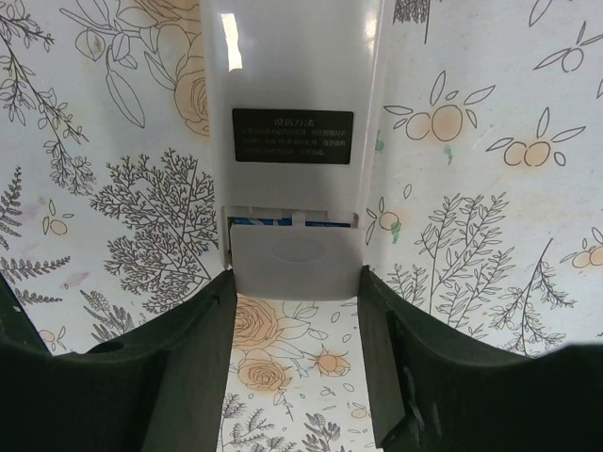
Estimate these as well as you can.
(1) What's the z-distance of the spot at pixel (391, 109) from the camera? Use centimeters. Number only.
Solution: 12.8
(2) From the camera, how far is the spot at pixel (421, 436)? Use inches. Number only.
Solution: 2.8
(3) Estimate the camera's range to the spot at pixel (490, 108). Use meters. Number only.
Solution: 0.127
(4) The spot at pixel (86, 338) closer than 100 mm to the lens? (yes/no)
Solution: No
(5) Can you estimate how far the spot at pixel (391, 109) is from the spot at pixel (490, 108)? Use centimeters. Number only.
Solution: 3.4
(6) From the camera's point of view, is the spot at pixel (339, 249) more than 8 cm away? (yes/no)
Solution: Yes
